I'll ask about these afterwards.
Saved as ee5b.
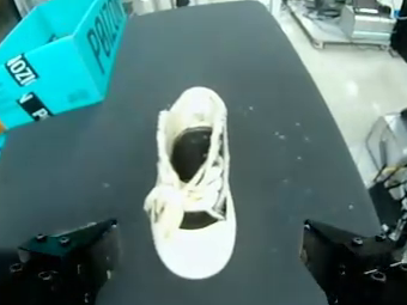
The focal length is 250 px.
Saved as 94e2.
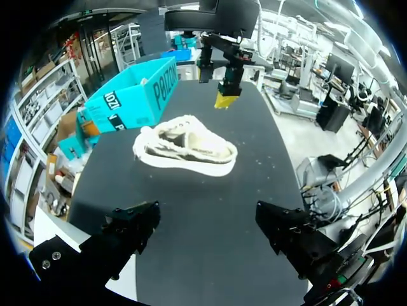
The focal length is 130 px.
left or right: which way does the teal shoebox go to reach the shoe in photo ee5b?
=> right
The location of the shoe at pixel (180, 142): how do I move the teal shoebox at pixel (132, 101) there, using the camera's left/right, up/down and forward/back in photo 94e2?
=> right 16.8 cm / down 13.7 cm / back 2.8 cm
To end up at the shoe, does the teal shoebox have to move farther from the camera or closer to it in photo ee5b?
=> closer
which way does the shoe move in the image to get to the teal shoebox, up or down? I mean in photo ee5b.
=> up
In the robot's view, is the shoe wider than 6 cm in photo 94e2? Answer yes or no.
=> yes
